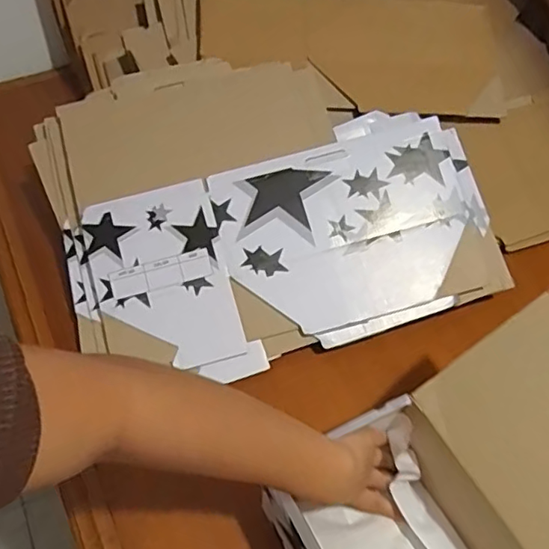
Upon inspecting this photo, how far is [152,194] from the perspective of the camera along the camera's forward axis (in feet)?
2.05

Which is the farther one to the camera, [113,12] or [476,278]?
[113,12]

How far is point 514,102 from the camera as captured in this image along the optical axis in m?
0.76

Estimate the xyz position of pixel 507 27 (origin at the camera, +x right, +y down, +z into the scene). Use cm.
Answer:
(33.2, -35.3, 81.2)

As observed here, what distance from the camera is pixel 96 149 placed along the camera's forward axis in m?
0.66

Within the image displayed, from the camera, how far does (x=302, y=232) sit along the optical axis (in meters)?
0.62

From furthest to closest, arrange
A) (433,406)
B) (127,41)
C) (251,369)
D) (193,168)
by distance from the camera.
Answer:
(127,41)
(193,168)
(251,369)
(433,406)

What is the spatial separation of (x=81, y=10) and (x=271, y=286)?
1.640 ft

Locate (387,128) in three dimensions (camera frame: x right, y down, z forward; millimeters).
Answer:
(130, -168, 651)

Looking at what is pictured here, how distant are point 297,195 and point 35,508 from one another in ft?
3.26

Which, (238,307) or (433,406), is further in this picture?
(238,307)

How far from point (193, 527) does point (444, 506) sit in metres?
0.23

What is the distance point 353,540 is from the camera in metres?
0.50

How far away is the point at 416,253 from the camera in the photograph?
0.62 metres

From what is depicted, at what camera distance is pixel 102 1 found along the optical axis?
2.621ft

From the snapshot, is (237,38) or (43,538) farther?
(43,538)

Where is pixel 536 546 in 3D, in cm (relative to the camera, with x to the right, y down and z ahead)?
(20.4, 21.2, 43.4)

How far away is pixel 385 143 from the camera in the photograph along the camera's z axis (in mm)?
642

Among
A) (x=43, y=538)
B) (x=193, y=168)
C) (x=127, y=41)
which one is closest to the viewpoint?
(x=193, y=168)

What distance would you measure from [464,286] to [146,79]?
43.6 cm

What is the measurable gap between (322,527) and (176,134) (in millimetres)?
466

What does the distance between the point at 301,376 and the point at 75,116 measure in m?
0.40

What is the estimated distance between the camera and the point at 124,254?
611mm
